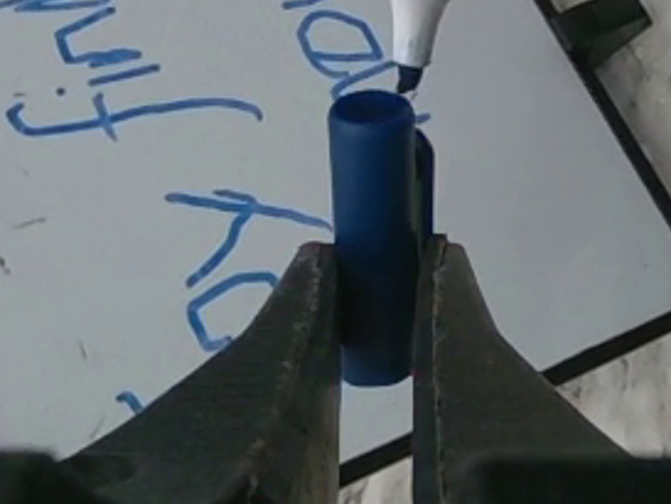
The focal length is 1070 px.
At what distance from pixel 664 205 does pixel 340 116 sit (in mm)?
219

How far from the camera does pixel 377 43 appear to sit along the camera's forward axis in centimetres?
33.8

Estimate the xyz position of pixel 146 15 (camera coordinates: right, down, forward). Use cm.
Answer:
(-5.8, -7.4, 33.2)

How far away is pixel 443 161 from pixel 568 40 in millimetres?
58

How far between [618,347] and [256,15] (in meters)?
0.151

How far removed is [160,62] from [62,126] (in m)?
0.035

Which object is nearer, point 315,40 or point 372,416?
point 372,416

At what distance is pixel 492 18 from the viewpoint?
346 millimetres

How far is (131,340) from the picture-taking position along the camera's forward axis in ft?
0.967

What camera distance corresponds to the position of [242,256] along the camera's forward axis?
0.306 m

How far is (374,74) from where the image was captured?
1.093 ft

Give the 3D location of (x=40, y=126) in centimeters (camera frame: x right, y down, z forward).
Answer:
(-8.5, -3.7, 31.5)

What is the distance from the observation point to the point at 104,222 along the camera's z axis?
306 mm

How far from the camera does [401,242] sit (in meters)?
0.138

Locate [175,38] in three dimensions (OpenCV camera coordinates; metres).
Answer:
(-0.049, -0.067, 0.331)

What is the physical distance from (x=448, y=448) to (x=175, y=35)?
0.269 m

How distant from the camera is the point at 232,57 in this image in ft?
1.083

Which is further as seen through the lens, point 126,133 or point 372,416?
point 126,133

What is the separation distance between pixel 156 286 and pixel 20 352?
1.50 inches

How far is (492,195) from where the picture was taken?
322mm
